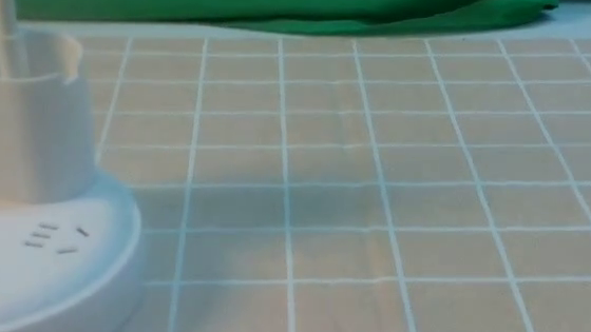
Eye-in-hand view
**Can you tell me which is farther away, the point at (326, 173) or the point at (535, 299)?**
the point at (326, 173)

**how much behind the point at (464, 299) is the point at (370, 110)**
~14.7 cm

**Distance from the point at (370, 110) to the point at (530, 198)?**
~11.6 cm

**Distance between the point at (535, 299) and the point at (464, 299) please**
~3.0 cm

**dist the point at (550, 123) to the point at (489, 293)?**
~16.5 cm

